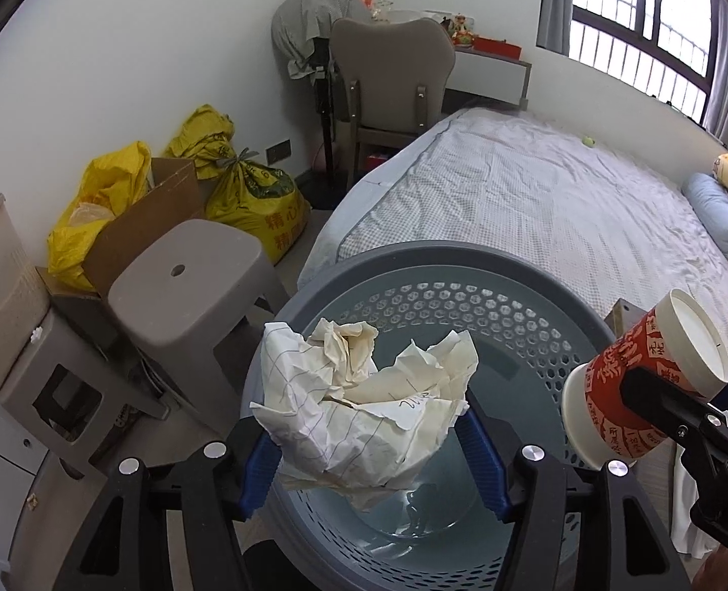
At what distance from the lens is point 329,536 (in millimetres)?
138

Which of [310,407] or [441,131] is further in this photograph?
[441,131]

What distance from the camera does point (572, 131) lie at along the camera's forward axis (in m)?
1.068

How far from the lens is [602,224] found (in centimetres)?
51.3

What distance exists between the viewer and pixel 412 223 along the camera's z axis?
466 mm

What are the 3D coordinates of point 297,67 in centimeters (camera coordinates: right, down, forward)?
(-28.2, -95.5, 101.9)

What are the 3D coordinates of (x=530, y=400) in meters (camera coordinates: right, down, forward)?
(0.166, 0.103, 0.267)

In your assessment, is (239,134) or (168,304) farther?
(239,134)

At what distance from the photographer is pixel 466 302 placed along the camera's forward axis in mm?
269

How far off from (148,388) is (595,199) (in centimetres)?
135.0

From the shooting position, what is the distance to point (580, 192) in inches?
23.90

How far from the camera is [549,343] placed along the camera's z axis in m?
0.235

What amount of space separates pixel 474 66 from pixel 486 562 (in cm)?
141.2

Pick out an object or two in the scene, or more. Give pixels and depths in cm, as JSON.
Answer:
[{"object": "bed", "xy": [550, 200], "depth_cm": 55.2}, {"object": "grey stool", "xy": [190, 286], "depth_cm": 46.8}, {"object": "open grey-blue perforated bin", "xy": [423, 262], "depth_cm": 24.4}, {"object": "cup", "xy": [614, 396], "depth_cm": 9.8}, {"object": "cardboard box", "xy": [140, 222], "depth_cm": 57.3}, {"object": "chair", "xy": [388, 74], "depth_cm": 91.4}]

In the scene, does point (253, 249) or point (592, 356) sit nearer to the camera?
point (592, 356)

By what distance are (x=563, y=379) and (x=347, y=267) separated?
0.683 feet

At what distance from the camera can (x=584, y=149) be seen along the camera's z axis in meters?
0.906
